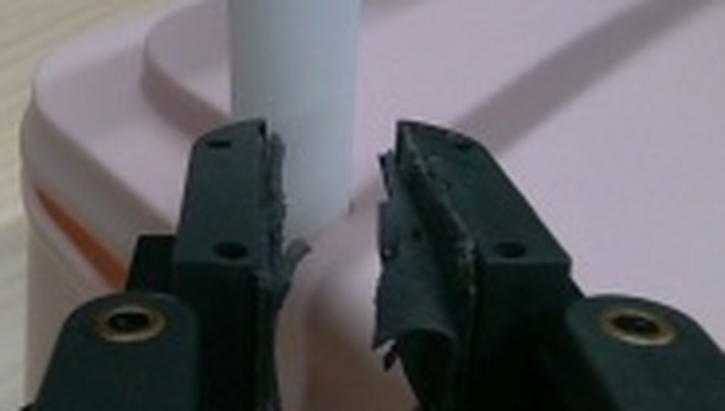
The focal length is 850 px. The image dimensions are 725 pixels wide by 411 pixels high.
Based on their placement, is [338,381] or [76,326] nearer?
[76,326]

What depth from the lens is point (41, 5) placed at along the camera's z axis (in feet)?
1.296

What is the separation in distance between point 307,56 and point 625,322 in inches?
1.76

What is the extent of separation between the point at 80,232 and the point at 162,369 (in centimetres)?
10.5

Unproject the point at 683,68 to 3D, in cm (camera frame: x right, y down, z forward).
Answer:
(6.7, -2.9, 18.6)

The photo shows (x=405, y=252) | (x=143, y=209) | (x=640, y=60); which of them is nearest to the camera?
(x=405, y=252)

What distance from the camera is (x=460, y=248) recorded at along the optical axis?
8.4 cm

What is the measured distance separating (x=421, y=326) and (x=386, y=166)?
3.6 cm

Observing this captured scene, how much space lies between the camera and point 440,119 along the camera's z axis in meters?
0.161

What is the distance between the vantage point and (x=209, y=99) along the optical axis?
154 millimetres

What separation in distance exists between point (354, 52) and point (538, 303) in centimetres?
4.0

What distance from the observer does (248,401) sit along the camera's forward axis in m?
0.081

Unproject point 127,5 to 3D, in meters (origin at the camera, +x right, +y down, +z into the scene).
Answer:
(-0.119, -0.102, 0.415)

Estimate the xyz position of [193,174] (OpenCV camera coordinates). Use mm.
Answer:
(-18, -3, 91)

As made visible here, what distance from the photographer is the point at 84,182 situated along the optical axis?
15.5 cm

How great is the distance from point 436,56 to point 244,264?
0.353 ft

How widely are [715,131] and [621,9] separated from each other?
4.2cm

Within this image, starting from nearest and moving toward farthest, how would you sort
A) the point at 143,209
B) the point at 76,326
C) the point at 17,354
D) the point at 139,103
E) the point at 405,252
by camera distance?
the point at 76,326 < the point at 405,252 < the point at 143,209 < the point at 139,103 < the point at 17,354

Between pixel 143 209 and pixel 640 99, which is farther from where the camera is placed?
pixel 640 99

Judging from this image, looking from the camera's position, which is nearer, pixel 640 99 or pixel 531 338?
pixel 531 338

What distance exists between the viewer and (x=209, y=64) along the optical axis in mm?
163

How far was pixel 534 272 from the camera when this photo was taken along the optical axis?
0.261ft

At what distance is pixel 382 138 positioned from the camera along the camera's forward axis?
14.8 cm
